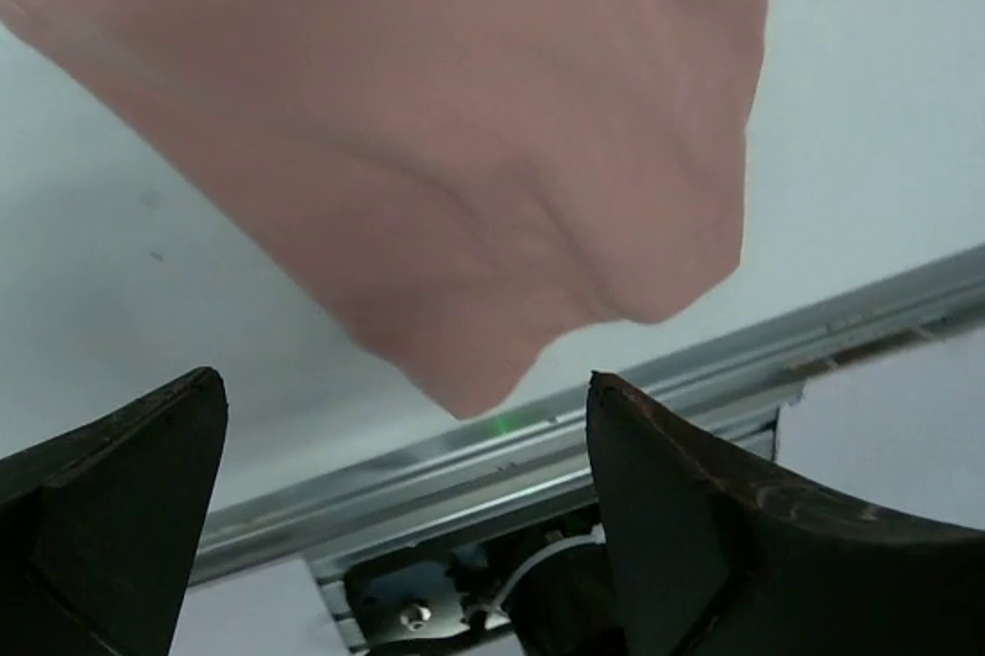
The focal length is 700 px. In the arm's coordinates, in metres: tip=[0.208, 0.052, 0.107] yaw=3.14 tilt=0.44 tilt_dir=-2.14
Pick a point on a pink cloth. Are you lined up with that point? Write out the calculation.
Pink cloth: at (463, 92)
Where the gripper would land: (345, 225)
Offset right in the picture ≈ 0.038 m
Offset up in the picture ≈ 0.041 m
Picture right, in the arm's axes = (cos(yaw), sin(yaw)) = (cos(3.14), sin(3.14)) = (-1.000, 0.002)
Picture up, in the arm's axes = (-sin(yaw), cos(yaw)) = (-0.002, -1.000)
Move = offset right × picture right + offset up × picture up = 0.038 × (-1.000, 0.002) + 0.041 × (-0.002, -1.000) = (-0.038, -0.041) m
New position = tip + move = (0.208, 0.052) + (-0.038, -0.041) = (0.170, 0.011) m
Distance to move = √((-0.038)² + (-0.041)²) = 0.056 m
Lined up (within 0.02 m)? 0.056 ≥ 0.02, so no
